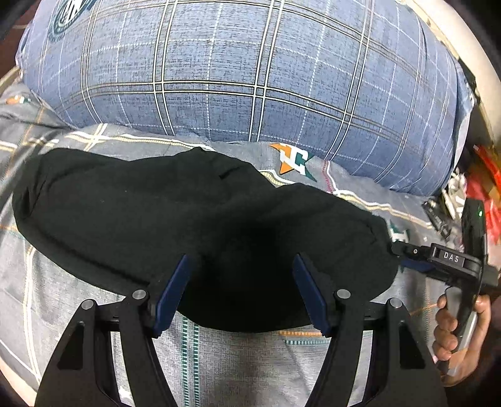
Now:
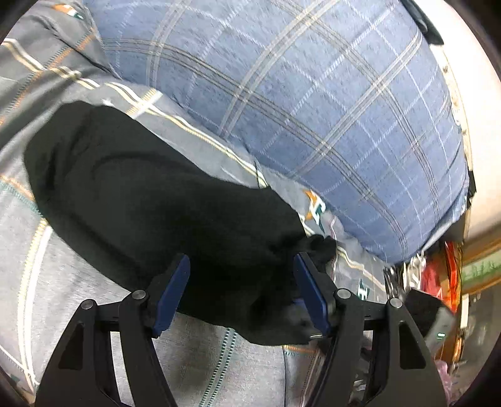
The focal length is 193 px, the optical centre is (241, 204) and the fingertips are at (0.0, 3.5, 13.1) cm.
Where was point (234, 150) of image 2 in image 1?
[181, 139]
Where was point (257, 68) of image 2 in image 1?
[156, 61]
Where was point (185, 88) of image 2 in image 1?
[119, 110]
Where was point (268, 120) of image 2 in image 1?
[190, 95]
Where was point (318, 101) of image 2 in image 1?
[223, 52]
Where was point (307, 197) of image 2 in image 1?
[273, 149]
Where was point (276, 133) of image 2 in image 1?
[205, 102]
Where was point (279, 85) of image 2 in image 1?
[181, 61]
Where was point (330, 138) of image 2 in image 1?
[259, 78]
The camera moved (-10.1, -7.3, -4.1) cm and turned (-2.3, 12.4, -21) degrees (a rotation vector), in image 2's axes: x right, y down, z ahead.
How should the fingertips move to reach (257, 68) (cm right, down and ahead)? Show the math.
Same point in image 1: (156, 61)
Lens distortion: too large to triangulate
Depth ≈ 21.6 cm
Right of the camera ≈ 2.2 cm
Down from the camera ≈ -18.7 cm
From the fingertips = (right, down, depth) - fingertips = (2.2, -18.7, 21.6) - (0.0, 3.5, 13.1) = (2.2, -22.2, 8.5) cm
Between the fingers? no
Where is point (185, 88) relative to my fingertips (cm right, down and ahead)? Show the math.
Same point in image 1: (119, 110)
Lens distortion: too large to triangulate
Depth ≈ 24.5 cm
Right of the camera ≈ -8.6 cm
Down from the camera ≈ -17.7 cm
From the fingertips = (right, down, depth) - fingertips = (-8.6, -17.7, 24.5) - (0.0, 3.5, 13.1) = (-8.6, -21.2, 11.4) cm
Between the fingers? no
